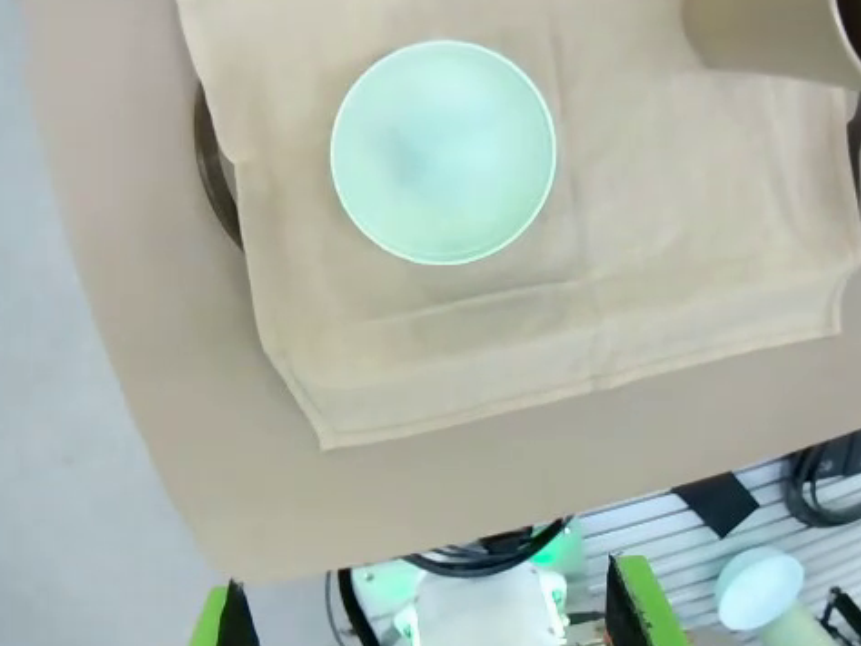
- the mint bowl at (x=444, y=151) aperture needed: 12 cm
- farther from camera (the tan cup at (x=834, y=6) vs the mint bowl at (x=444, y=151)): the mint bowl
